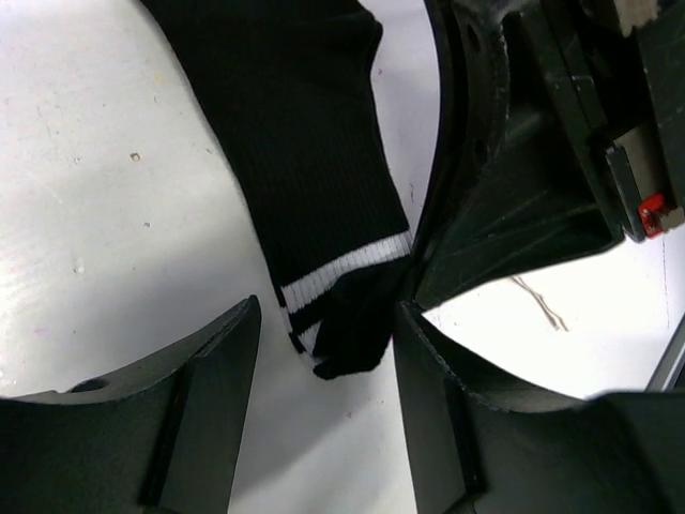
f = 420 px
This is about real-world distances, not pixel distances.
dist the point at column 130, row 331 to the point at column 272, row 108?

9.6 centimetres

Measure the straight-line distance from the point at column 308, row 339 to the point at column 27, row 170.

10.6 centimetres

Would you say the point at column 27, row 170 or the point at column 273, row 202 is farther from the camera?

the point at column 273, row 202

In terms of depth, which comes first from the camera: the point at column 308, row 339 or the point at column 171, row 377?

the point at column 171, row 377

